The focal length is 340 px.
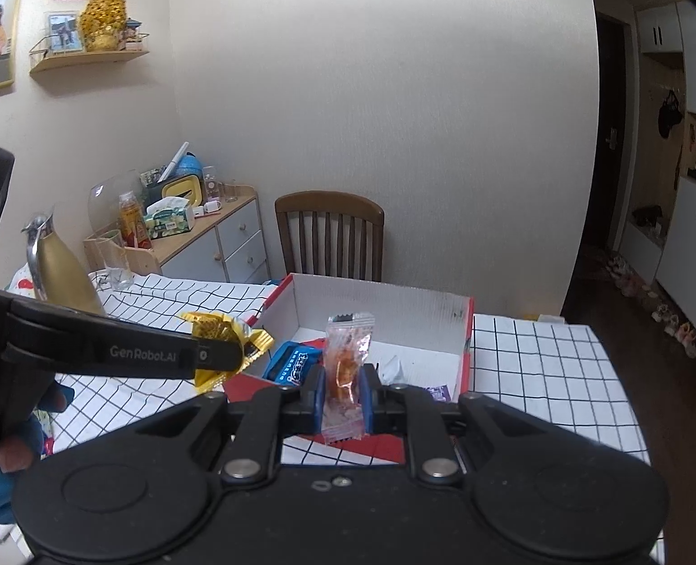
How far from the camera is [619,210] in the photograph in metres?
2.147

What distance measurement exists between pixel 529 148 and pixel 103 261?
135.8cm

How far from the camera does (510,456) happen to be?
2.19 inches

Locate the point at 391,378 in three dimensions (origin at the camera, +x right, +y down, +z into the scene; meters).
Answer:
(0.055, 0.121, 0.409)

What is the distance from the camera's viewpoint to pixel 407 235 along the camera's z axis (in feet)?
4.073

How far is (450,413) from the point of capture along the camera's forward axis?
0.084 metres

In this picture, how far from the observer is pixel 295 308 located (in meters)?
0.549

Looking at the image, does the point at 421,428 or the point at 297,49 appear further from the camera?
the point at 297,49

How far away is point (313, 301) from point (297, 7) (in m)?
1.064

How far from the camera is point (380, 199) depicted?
1.194 m

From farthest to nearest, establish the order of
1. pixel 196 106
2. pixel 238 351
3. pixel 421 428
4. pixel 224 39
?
pixel 196 106
pixel 224 39
pixel 238 351
pixel 421 428

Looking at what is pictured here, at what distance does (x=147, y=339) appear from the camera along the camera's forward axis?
0.372ft

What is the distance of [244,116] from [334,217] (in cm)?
53.2

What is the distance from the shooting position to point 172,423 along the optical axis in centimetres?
7.1

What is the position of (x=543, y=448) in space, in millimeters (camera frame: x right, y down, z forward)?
(42, 35, 56)

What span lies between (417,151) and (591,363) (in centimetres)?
87.7

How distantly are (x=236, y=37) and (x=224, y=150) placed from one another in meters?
0.473

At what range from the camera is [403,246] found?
4.158 feet

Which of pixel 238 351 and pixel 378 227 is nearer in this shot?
pixel 238 351

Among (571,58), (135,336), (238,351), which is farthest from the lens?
(571,58)

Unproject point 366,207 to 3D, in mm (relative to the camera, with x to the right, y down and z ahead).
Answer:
(60, -252, 1105)

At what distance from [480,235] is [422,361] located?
2.741 feet

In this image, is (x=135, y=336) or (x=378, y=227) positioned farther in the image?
(x=378, y=227)
